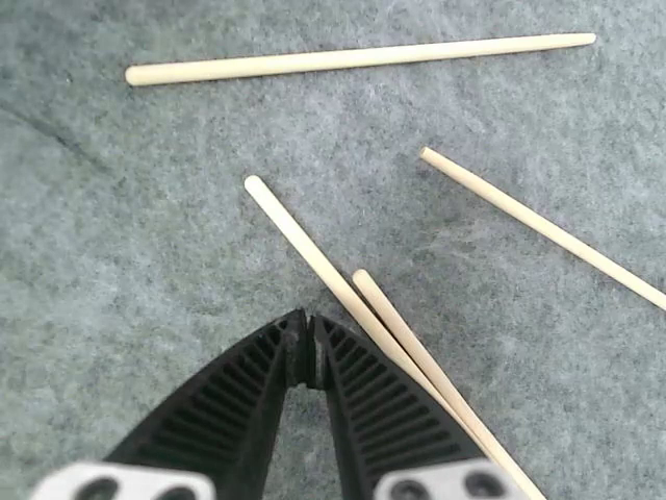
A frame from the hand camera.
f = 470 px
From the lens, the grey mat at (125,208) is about 0.138m away.
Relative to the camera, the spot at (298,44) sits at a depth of 0.166m.
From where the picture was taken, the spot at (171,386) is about 0.135m away.
